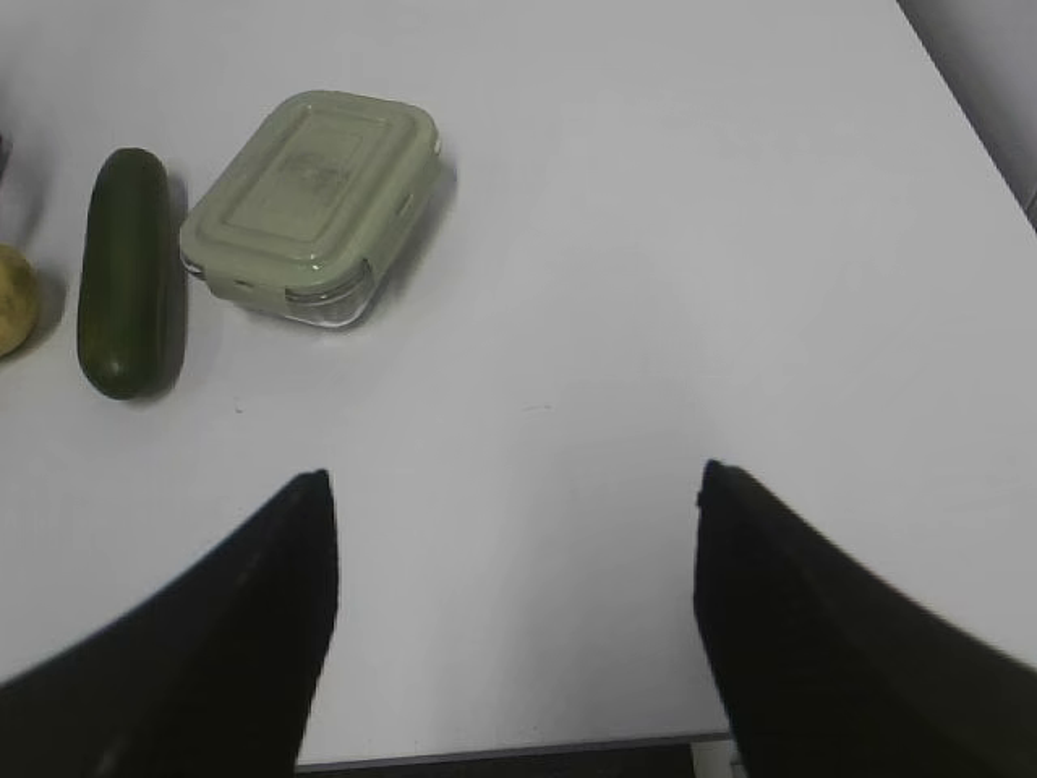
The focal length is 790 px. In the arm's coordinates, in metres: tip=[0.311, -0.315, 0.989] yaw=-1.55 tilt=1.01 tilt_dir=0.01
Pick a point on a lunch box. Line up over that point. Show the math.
Lunch box: at (307, 203)
Going straight down, the gripper lands at: (499, 747)
Offset right in the picture ~ -0.095 m
Offset up in the picture ~ 0.242 m
Picture right, in the arm's axes = (cos(yaw), sin(yaw)) = (cos(-1.55), sin(-1.55)) = (0.021, -1.000)
Picture up, in the arm's axes = (-sin(yaw), cos(yaw)) = (1.000, 0.021)
Move = offset right * picture right + offset up * picture up = -0.095 * (0.021, -1.000) + 0.242 * (1.000, 0.021) = (0.240, 0.100) m
Target = tip + move = (0.311, -0.315) + (0.240, 0.100) = (0.551, -0.215) m
Distance to move = sqrt(0.240**2 + 0.100**2) = 0.260 m
Lined up before moving (within 0.02 m)? 0.260 >= 0.02, so no
